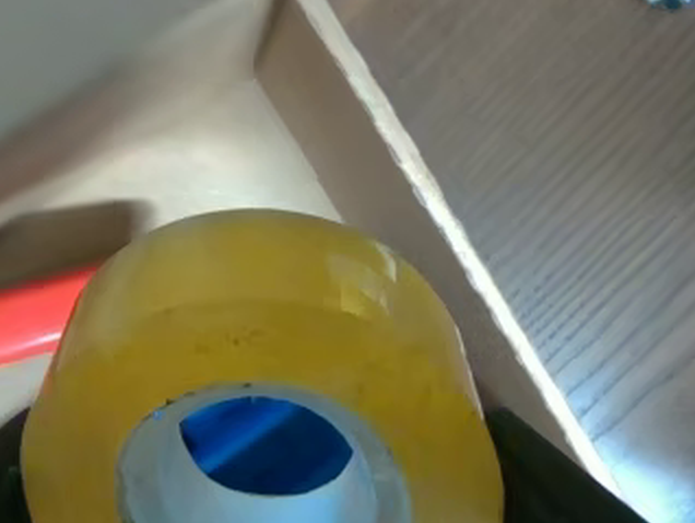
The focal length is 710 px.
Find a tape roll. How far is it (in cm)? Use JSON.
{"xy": [250, 305], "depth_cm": 6.7}
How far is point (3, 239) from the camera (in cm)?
23.2
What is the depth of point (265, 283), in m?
0.070
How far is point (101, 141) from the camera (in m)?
0.206
